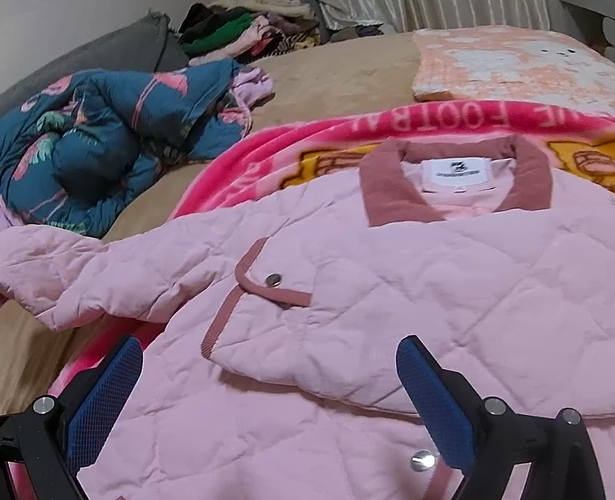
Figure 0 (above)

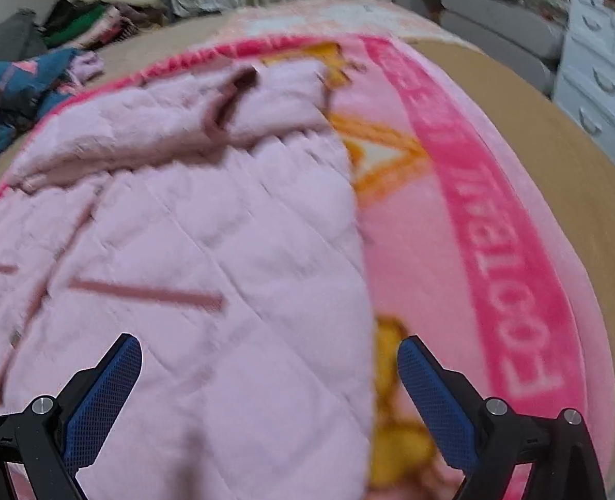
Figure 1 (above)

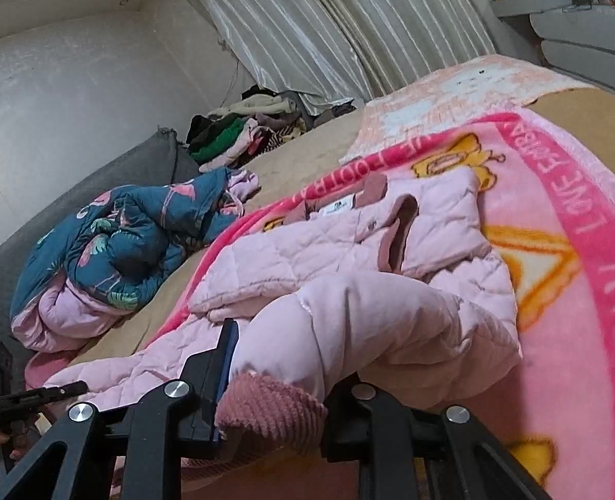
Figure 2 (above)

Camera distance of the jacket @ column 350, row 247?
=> roughly 42.0cm
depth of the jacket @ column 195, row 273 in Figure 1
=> roughly 20.9cm
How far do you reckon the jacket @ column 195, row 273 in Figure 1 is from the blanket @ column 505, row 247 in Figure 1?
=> roughly 24.9cm
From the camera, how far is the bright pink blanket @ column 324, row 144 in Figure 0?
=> roughly 50.7cm
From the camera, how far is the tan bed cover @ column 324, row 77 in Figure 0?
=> roughly 91.7cm
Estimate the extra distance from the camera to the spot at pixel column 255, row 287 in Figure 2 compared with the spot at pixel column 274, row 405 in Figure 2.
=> roughly 37.8cm
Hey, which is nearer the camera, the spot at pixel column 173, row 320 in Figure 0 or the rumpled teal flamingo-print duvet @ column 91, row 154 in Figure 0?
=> the spot at pixel column 173, row 320 in Figure 0
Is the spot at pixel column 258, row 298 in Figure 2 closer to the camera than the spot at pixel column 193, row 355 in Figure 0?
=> no
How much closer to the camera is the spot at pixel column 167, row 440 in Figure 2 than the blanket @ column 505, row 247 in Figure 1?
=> 17.4cm
